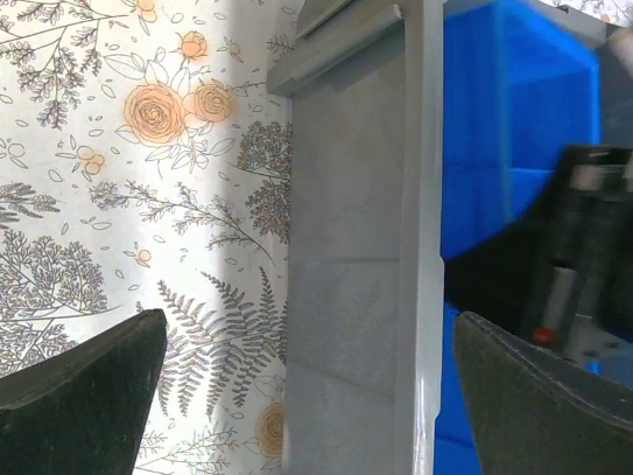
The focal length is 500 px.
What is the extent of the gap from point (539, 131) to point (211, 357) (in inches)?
12.56

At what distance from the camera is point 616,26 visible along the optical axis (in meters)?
0.44

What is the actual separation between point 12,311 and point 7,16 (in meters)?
0.17

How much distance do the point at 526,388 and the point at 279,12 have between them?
350 mm

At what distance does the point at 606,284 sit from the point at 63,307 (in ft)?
0.94

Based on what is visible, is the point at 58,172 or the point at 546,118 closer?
the point at 58,172

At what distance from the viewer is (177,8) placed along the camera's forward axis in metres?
0.34

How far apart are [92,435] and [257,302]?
0.26 metres

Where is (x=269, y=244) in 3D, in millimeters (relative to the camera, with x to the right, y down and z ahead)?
(-34, 5, 367)

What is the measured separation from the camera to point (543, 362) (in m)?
0.10

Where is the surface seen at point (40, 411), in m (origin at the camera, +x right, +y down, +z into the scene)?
(-0.046, 0.029, 0.081)

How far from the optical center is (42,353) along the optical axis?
0.29 meters

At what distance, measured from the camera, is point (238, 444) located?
34.8 centimetres

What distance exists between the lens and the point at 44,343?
0.29 meters

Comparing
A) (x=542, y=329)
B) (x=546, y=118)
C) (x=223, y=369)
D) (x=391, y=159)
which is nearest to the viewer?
(x=542, y=329)

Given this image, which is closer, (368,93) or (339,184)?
(368,93)

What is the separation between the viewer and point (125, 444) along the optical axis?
0.383 ft

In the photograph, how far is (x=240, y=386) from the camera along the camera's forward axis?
351 millimetres

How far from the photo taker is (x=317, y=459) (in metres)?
0.31

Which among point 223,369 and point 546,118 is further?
point 546,118

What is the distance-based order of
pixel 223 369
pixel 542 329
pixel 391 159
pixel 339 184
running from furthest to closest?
pixel 223 369, pixel 339 184, pixel 391 159, pixel 542 329

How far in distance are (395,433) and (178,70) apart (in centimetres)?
26.5

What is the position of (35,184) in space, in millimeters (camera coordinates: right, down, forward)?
(-165, -31, 294)
